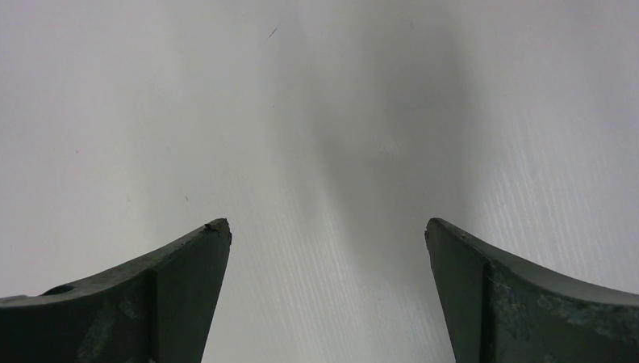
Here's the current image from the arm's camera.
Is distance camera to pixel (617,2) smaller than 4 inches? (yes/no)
No.
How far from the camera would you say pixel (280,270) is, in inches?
The camera sees pixel (280,270) at a depth of 11.9 inches.
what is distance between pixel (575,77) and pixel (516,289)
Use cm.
As the crow flies, pixel (575,77) to pixel (516,289) is 23.2 centimeters.
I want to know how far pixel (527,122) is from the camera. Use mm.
From the lens, pixel (527,122) is about 247 millimeters away.
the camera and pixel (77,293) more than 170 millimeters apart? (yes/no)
No.
